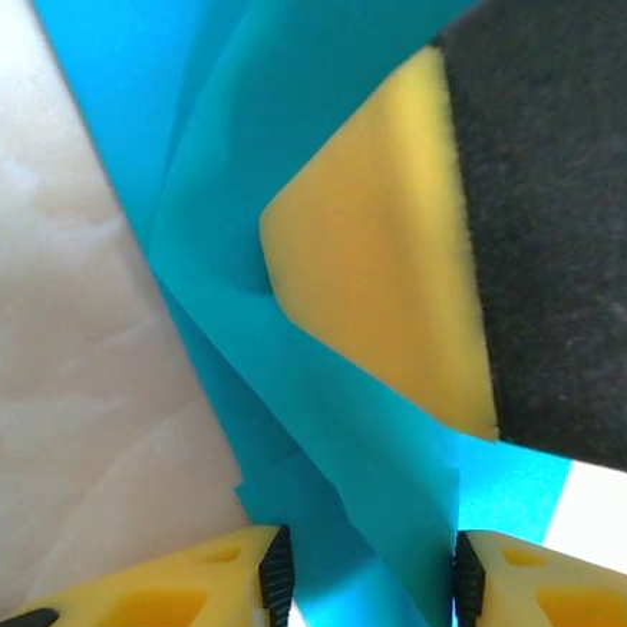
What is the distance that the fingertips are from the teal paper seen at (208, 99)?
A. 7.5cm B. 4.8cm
A. 7.5cm
